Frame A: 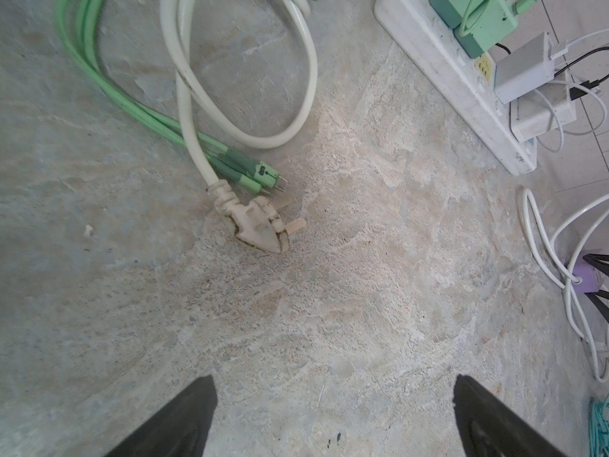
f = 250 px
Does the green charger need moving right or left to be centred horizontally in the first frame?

left

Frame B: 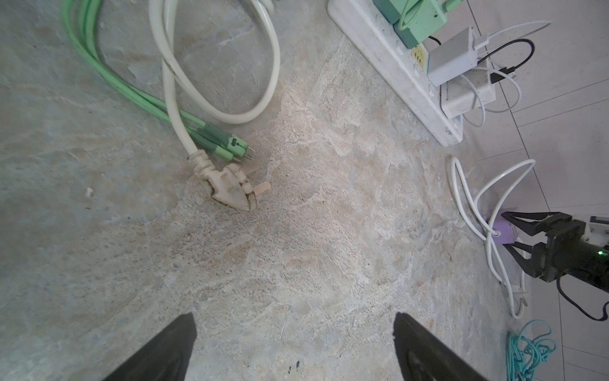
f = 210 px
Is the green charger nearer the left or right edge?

right

